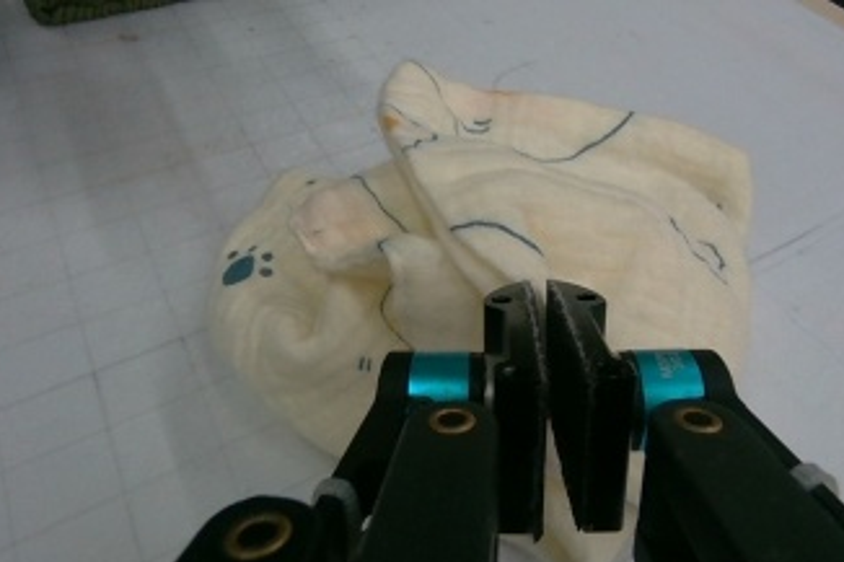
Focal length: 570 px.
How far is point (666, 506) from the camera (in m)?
0.068
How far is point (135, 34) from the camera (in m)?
0.259
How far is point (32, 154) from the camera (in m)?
0.207
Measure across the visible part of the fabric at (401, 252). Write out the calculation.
Real size ~ 16.1 cm
Edges: (213, 292), (750, 180)
Size in pixels = sqrt((750 - 213)**2 + (292 - 180)**2) = 549 px
